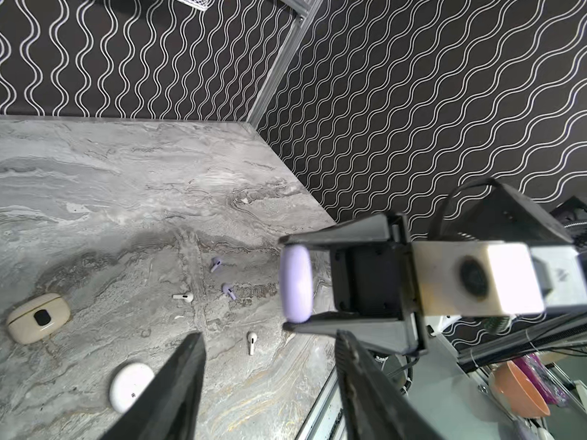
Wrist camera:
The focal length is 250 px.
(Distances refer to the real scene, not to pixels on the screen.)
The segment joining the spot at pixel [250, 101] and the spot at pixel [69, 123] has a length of 23 inches.
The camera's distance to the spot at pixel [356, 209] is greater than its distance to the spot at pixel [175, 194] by 13 inches.
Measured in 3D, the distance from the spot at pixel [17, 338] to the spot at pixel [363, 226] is 16 inches.
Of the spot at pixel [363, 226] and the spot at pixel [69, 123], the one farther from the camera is the spot at pixel [69, 123].
